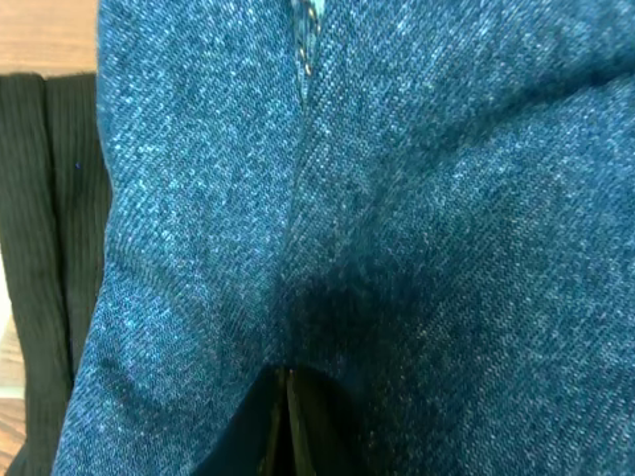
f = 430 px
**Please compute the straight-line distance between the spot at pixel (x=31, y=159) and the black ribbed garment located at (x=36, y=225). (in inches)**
1.1 inches

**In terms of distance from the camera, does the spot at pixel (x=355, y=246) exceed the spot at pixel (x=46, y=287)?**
no

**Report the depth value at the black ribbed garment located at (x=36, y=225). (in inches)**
6.3 inches

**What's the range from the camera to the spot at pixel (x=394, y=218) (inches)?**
5.1 inches

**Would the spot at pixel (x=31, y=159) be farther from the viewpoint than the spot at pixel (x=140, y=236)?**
yes

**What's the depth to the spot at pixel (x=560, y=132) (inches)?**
5.1 inches

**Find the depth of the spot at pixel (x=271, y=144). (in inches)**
5.3 inches

